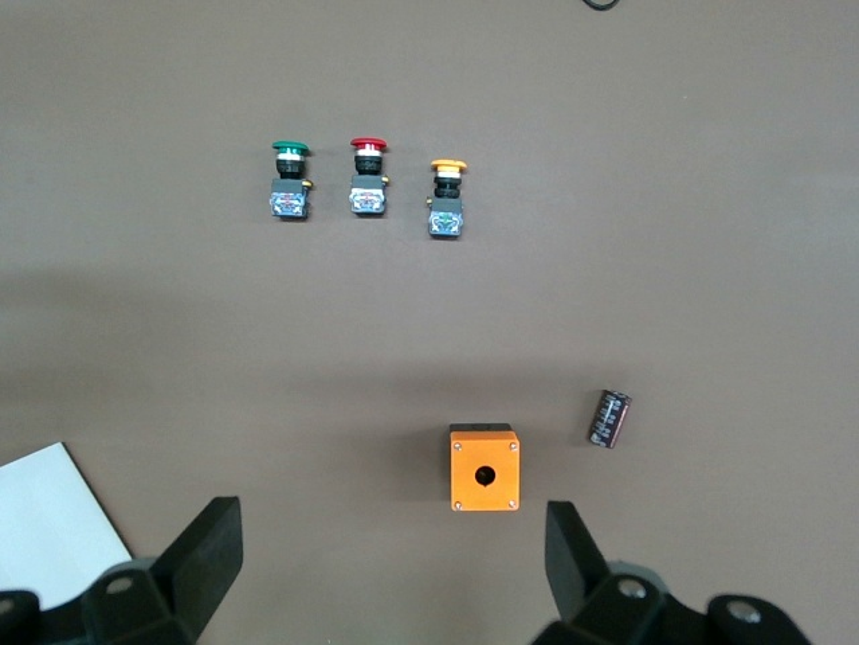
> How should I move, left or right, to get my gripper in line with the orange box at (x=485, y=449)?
right
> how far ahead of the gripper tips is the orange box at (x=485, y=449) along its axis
37.3 cm
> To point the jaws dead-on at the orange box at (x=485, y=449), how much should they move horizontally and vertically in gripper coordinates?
right by 6.9 cm and down by 11.6 cm
